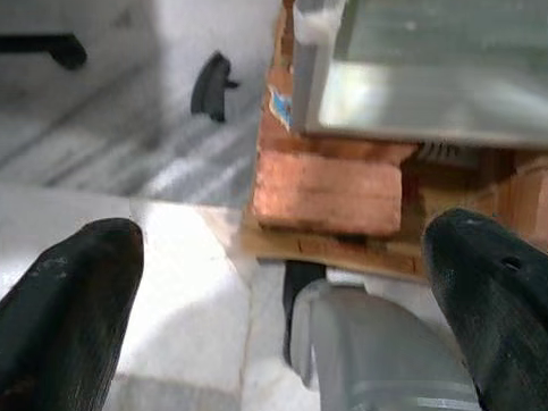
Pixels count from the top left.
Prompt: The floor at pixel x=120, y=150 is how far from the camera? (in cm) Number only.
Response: 76.1

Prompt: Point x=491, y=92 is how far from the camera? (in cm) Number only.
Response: 50.9

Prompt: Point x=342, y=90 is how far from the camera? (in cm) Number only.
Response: 51.4

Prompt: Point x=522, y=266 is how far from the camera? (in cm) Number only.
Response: 7.2

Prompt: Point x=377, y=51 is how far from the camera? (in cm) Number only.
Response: 49.7

